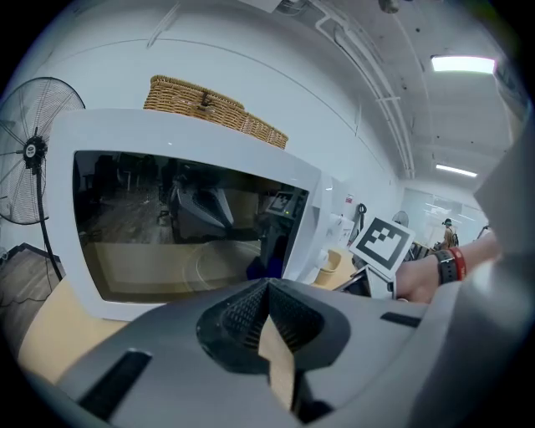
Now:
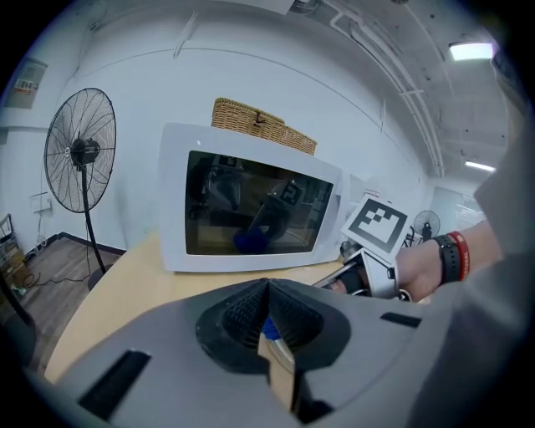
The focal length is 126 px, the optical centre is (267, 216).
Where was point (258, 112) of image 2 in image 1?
[206, 92]
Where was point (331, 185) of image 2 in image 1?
[306, 192]
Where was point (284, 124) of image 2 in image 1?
[243, 110]
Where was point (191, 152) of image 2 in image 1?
[78, 154]
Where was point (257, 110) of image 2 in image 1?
[205, 90]
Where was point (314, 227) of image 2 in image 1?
[283, 252]
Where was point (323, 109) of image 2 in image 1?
[299, 110]
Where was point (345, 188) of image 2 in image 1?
[326, 196]
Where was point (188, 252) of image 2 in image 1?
[106, 296]
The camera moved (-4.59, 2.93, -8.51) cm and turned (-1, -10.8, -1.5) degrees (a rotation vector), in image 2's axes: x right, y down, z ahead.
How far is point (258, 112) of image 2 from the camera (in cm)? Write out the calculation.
In image 1: (206, 92)
Lens distortion: too large to triangulate
Depth by eye ≈ 24.3 cm
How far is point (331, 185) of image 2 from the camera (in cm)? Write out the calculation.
In image 1: (306, 192)
Lens distortion: small
Without the rotation = (306, 192) rotated by (1, 10.8, 1.5) degrees = (335, 189)
Disparity in x = 335 - 331 = 4 px, too small to triangulate
Depth by eye ≈ 24.5 cm
